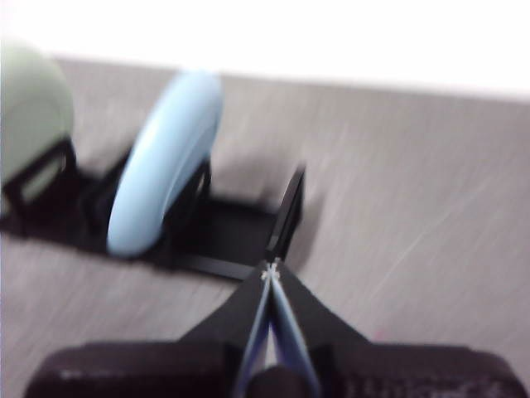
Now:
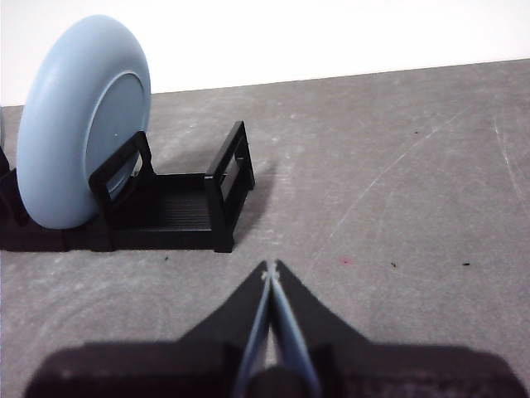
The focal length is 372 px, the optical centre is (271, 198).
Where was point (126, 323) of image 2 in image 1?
hidden
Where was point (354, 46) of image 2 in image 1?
[419, 56]
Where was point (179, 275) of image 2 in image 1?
hidden
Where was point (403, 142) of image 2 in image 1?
[452, 193]
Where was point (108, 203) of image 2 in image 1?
[173, 228]
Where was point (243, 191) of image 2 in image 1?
[293, 227]
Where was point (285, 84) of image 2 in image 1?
[339, 85]
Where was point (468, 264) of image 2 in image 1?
hidden
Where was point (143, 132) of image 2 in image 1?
[208, 157]
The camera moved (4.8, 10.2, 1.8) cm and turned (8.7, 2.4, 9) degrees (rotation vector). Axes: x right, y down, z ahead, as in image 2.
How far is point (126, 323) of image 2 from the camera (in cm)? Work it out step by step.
Match in image 1: hidden, so can't triangulate
Estimated depth ≈ 28.0 cm
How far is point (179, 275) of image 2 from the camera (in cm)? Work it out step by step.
Match in image 1: hidden, so can't triangulate
Estimated depth ≈ 31.7 cm
